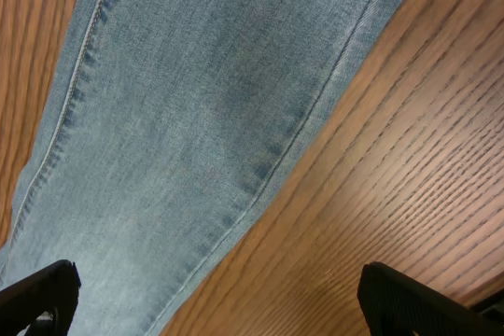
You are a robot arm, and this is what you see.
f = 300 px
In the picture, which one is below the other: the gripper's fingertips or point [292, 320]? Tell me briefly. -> Point [292, 320] appears below the gripper's fingertips in the picture.
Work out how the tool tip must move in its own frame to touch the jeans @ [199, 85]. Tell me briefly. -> Move 12 millimeters left, 41 millimeters up and 110 millimeters forward.
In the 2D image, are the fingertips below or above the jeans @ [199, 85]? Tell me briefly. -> The fingertips appear below the jeans @ [199, 85] in the 2D image.
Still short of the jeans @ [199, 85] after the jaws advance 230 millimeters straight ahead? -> nope
